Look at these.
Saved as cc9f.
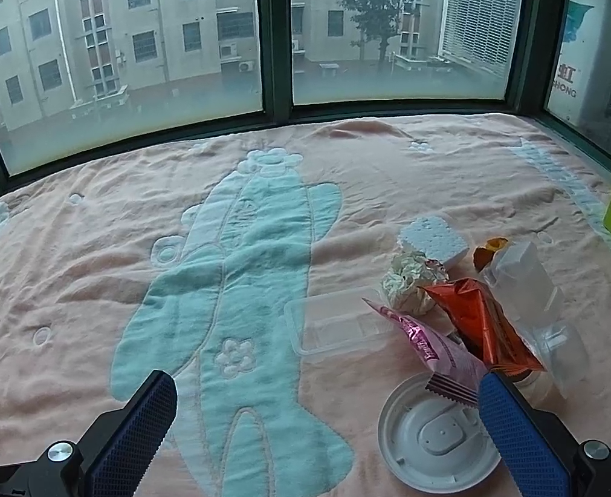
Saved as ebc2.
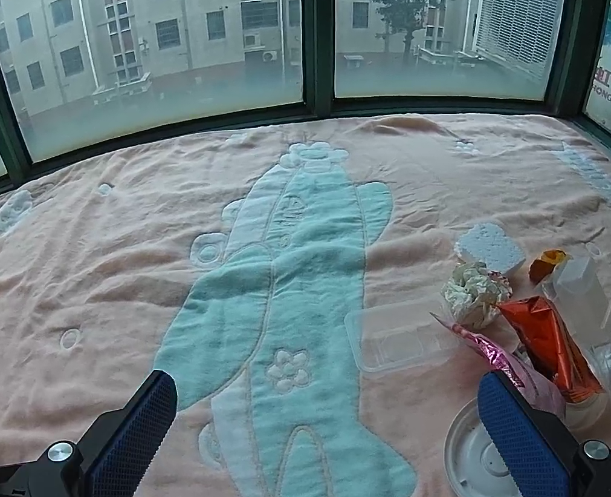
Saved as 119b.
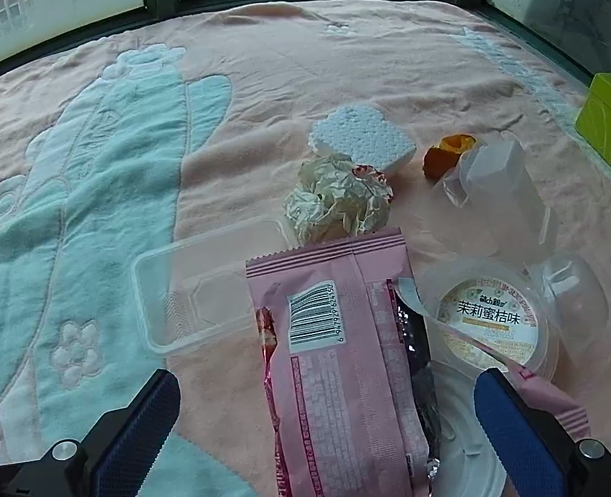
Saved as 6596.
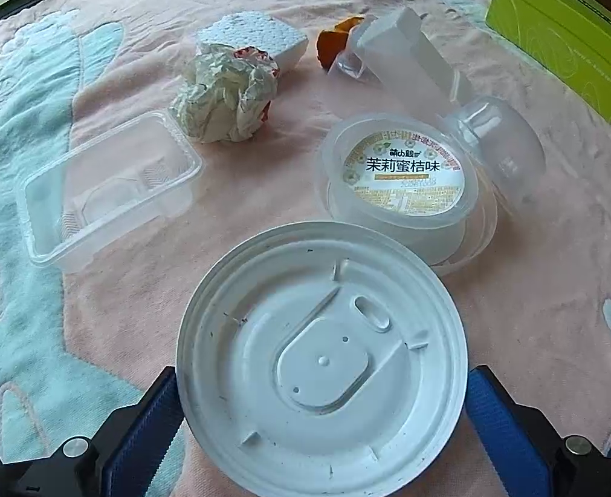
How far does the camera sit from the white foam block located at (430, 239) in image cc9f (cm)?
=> 37.4cm
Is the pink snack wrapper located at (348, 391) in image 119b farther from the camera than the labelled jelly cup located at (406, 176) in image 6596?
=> nope
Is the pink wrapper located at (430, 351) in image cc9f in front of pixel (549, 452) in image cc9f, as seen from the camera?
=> nope
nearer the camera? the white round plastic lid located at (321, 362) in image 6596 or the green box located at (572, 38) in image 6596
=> the white round plastic lid
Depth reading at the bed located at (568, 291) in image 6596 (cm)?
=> 16.9cm
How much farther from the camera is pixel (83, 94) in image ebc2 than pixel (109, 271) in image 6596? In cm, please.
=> 39.7cm
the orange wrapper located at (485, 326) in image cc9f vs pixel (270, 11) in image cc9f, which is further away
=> pixel (270, 11) in image cc9f
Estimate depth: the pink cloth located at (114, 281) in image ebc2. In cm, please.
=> 36.3cm
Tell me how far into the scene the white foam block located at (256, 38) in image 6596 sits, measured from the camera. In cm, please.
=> 22.0cm
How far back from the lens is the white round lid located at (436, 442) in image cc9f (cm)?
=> 23.0cm
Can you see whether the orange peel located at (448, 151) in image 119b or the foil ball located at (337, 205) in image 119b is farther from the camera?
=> the orange peel
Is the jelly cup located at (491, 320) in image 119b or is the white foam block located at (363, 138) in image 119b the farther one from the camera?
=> the white foam block
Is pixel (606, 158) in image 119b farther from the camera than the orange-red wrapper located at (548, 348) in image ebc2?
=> yep
